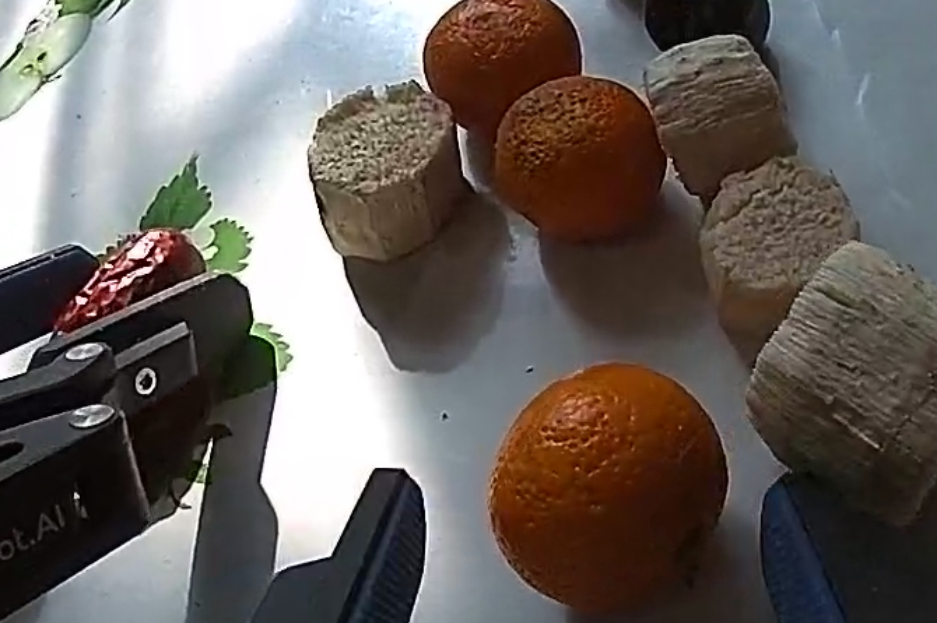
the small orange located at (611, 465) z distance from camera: 11 centimeters
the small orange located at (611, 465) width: 3 centimeters
